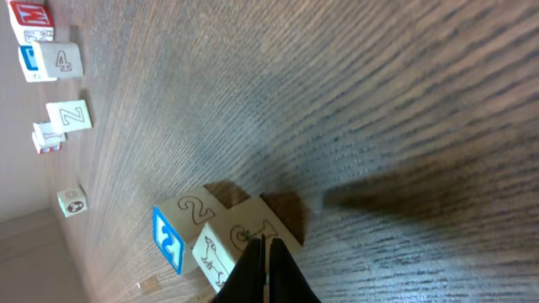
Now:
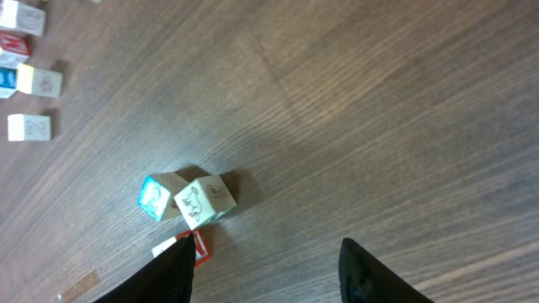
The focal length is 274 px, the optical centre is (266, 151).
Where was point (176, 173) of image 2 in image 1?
[206, 189]
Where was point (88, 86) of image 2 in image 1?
[100, 57]
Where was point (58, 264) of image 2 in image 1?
[130, 256]
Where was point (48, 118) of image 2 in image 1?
[83, 101]
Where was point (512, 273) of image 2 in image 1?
out of view
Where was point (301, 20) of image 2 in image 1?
out of view
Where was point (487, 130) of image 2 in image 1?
out of view
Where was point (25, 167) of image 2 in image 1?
[86, 154]
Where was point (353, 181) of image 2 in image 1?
out of view
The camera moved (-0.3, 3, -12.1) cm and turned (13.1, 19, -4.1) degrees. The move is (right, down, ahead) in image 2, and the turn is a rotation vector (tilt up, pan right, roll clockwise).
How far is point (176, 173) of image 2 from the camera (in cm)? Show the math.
Match in image 1: (206, 189)
Lens distortion: small
Corrected for the turn = (206, 189) rotated by (-13.1, -19, 4.1) degrees = (85, 259)
Disparity in x = 85 - 176 = -91 px
Pixels from centre = 85 - 266 = -181 px
Depth = (focal length * move right - pixels from centre * move ahead) / disparity = (274 * (-0.3) - (-181) * (-12.1)) / (-91) = (-82.2 - 2190.1) / (-91) = -2272.3 / (-91) = 25.0 cm
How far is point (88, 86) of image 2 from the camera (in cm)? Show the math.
Match in image 1: (100, 57)
Lens distortion: small
Corrected for the turn = (100, 57) rotated by (-13.1, -19, 4.1) degrees = (-35, 88)
Disparity in x = -35 - 88 = -123 px
Pixels from centre = -35 - 266 = -301 px
Depth = (focal length * move right - pixels from centre * move ahead) / disparity = (274 * (-0.3) - (-301) * (-12.1)) / (-123) = (-82.2 - 3642.1) / (-123) = -3724.3 / (-123) = 30.3 cm
